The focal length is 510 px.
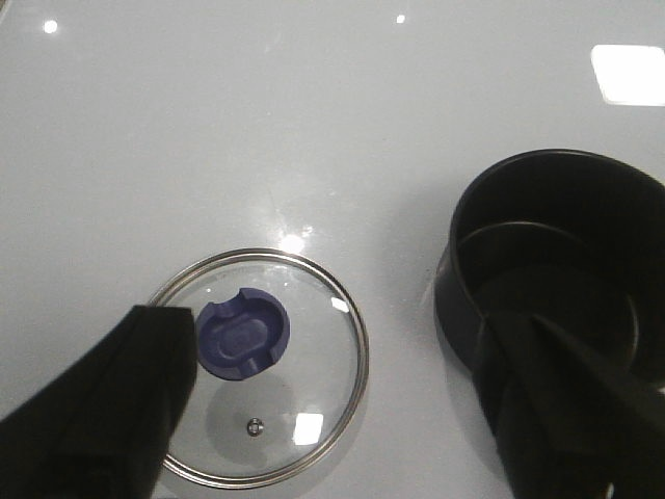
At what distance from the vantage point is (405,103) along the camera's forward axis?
0.51 metres

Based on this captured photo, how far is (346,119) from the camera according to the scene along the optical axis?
19.62 inches

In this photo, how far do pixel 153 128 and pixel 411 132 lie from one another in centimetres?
24.6

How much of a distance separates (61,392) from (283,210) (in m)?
0.37

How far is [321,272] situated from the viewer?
40.8 cm

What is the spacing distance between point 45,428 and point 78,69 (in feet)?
1.77

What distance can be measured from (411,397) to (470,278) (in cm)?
10.7

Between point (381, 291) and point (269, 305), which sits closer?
point (269, 305)

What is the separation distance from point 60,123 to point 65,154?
4.0 cm

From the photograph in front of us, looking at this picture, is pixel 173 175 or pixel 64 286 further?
pixel 173 175

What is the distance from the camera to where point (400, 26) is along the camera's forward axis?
57.0 centimetres

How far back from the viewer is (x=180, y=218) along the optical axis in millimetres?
434

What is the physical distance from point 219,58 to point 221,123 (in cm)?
9.0

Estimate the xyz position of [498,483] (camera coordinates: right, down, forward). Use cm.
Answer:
(10.7, 16.8, 33.5)

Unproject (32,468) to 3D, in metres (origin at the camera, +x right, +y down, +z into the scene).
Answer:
(-0.037, 0.030, 0.063)

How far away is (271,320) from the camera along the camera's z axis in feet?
1.09

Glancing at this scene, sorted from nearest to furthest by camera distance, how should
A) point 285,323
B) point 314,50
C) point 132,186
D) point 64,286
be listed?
point 285,323, point 64,286, point 132,186, point 314,50

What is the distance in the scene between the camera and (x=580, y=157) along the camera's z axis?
14.39 inches

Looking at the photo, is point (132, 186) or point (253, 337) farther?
point (132, 186)

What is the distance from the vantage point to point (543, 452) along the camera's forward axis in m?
0.07

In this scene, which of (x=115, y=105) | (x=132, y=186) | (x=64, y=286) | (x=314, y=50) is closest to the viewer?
(x=64, y=286)

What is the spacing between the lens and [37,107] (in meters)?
0.49

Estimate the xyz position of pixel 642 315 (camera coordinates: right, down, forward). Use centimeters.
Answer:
(22.9, 6.6, 38.1)
